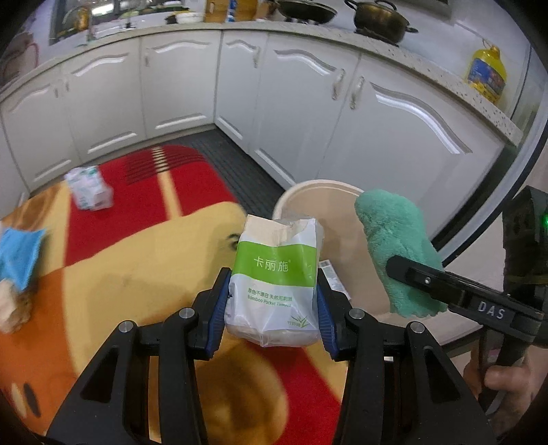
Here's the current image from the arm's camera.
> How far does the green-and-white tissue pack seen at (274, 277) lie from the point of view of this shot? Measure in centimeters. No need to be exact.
about 11 cm
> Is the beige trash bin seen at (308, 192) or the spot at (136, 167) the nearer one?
the spot at (136, 167)
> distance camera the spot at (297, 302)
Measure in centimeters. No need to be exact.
about 10 cm
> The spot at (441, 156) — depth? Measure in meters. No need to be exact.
about 0.36 m
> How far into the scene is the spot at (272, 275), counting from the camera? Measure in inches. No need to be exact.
about 4 in
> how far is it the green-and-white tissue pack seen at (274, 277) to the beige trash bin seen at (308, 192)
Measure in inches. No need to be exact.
about 11 in
